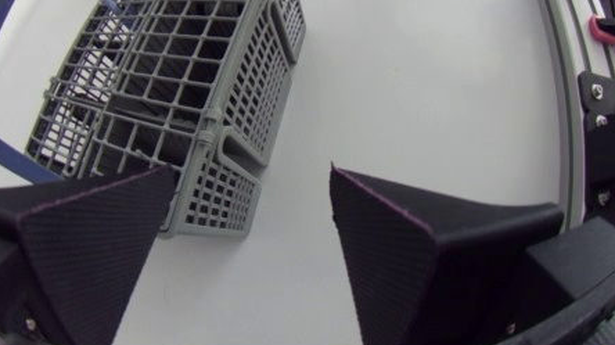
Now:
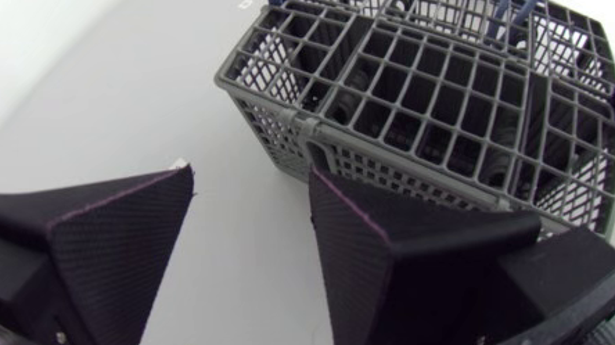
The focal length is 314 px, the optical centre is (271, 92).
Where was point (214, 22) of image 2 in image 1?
[57, 67]
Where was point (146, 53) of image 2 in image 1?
[19, 111]
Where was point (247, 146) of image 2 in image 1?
hidden
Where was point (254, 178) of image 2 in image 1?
hidden
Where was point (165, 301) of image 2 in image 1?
hidden
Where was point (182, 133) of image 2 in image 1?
hidden
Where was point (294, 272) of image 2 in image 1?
hidden
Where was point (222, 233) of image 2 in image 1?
hidden
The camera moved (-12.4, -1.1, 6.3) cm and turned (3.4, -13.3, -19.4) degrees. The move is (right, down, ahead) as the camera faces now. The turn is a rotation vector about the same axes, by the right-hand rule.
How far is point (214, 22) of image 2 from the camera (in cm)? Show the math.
Match in image 1: (57, 67)
Lens distortion: too large to triangulate
Estimated depth: about 40.1 cm
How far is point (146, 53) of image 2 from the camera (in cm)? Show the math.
Match in image 1: (19, 111)
Lens distortion: too large to triangulate
Estimated depth: about 40.6 cm
